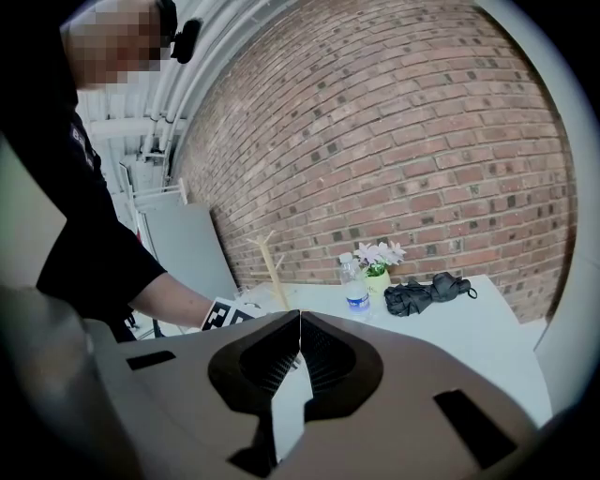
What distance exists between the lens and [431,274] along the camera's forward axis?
427 millimetres

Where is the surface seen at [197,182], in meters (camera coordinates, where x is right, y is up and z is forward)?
(-1.078, 0.633, 1.213)

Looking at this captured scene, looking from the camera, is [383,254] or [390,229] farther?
[390,229]

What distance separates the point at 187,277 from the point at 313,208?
1006mm

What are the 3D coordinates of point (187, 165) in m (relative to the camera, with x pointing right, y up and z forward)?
(-1.324, 0.910, 1.273)

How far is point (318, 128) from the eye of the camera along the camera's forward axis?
49.6cm

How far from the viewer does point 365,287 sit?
34.6 cm

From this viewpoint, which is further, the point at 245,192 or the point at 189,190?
the point at 189,190

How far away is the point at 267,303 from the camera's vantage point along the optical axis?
0.693 meters

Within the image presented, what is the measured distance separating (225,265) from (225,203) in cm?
52.3

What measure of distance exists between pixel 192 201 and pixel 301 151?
60.72 inches

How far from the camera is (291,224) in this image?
0.725 m

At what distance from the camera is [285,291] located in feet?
2.559

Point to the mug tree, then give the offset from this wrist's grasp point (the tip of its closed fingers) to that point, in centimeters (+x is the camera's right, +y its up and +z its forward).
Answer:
(273, 265), offset (-8.2, -2.0, 33.7)

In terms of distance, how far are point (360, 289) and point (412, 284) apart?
194mm

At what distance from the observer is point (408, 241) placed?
17.87 inches

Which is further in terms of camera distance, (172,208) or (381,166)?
(172,208)

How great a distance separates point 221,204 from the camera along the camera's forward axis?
1.047 m
